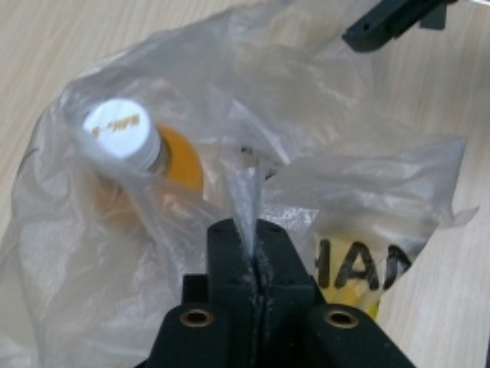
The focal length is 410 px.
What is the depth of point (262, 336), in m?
0.082
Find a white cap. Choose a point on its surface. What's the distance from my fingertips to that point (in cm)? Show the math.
Where the fingertips would meet: at (242, 254), depth ≈ 11.4 cm
White cap: at (123, 129), depth ≈ 16.9 cm
Ahead = object depth - fingertip depth = 16.9 - 11.4 = 5.5 cm
Right of the fingertips ≈ -4.4 cm
Down from the fingertips ≈ -4.8 cm
Distance = √(ahead² + right² + down²) = √(5.5² + (-4.4)² + (-4.8)²) = 8.5 cm
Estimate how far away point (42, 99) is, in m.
0.381
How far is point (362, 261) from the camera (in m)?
0.242
